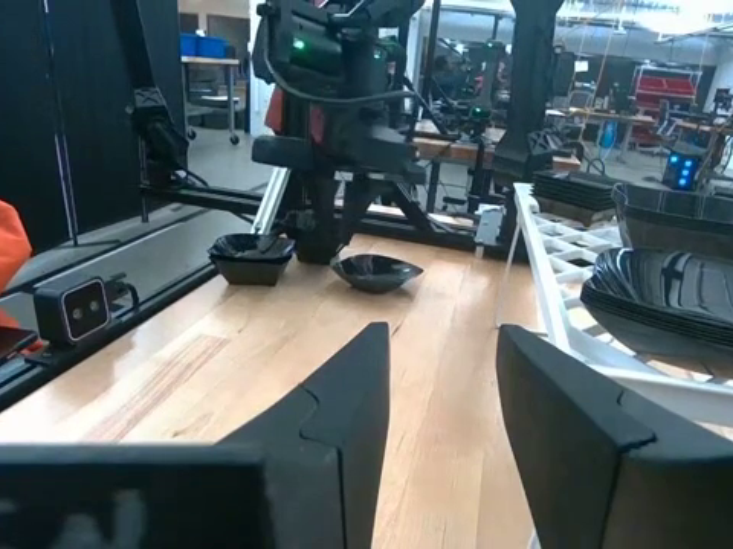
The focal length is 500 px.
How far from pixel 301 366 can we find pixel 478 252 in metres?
0.411

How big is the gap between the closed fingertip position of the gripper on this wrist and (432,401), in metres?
0.304

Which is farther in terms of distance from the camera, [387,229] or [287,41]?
[387,229]

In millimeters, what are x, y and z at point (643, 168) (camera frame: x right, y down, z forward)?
(2368, -907, 4064)

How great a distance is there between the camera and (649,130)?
400.6cm

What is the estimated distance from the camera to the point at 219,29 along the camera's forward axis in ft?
13.107

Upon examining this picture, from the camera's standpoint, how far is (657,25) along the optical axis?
3830 mm

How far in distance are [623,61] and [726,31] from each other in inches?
31.02

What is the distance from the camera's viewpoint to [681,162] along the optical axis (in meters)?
4.013

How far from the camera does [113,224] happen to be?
9.370 feet

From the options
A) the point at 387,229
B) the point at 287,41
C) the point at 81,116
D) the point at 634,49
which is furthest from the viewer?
the point at 634,49

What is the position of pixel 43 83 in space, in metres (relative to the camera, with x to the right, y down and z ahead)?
(-1.440, -0.858, 2.290)

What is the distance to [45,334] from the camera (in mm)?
420

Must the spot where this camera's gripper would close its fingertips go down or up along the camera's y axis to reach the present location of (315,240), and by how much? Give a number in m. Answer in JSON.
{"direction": "up", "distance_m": 0.063}

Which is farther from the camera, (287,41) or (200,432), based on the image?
(287,41)

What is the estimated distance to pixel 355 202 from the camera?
0.563 m

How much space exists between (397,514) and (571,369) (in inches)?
9.78

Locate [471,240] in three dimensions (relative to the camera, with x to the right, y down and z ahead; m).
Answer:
(0.163, -0.053, 0.758)

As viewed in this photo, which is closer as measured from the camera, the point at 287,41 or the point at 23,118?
the point at 287,41

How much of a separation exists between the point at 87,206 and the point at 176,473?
3.018 metres

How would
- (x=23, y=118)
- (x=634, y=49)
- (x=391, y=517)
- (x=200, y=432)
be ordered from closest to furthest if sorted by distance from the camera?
(x=391, y=517) → (x=200, y=432) → (x=23, y=118) → (x=634, y=49)

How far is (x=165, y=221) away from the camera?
3.103 m

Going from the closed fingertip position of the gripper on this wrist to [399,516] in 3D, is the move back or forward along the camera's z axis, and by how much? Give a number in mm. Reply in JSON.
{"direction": "forward", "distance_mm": 182}

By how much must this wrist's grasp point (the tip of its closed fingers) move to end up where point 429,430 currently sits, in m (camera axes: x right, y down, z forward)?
(0.030, 0.097, 0.256)

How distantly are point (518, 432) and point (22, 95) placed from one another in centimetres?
272.0

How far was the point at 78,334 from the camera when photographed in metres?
0.422

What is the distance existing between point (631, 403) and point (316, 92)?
46.0cm
